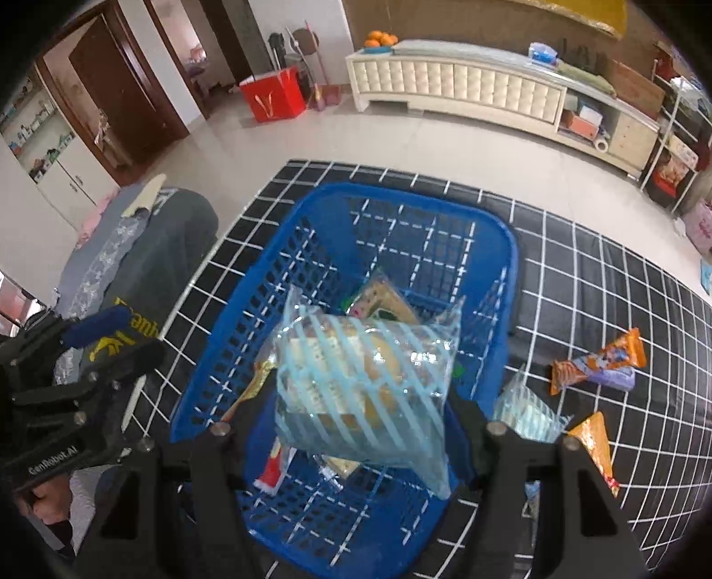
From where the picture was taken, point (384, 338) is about 9 centimeters away.
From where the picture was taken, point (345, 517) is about 18 centimeters away.
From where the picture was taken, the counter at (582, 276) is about 25 centimeters away.
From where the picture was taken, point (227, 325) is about 17 centimeters away.
